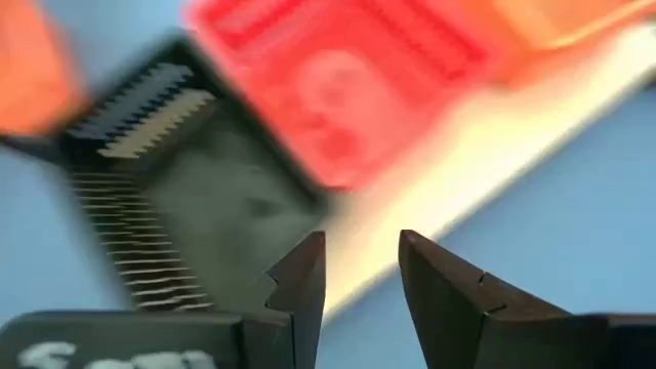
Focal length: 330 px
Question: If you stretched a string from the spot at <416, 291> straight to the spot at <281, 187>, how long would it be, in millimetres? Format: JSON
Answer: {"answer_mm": 165}

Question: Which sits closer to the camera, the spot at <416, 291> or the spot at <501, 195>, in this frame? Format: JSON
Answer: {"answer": "spot at <416, 291>"}

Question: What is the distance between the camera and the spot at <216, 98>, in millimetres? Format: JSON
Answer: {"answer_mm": 264}

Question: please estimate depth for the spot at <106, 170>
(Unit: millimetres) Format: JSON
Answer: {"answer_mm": 252}

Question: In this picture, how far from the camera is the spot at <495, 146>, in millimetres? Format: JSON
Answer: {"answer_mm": 215}

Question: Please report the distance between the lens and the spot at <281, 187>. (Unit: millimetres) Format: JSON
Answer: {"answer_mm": 241}

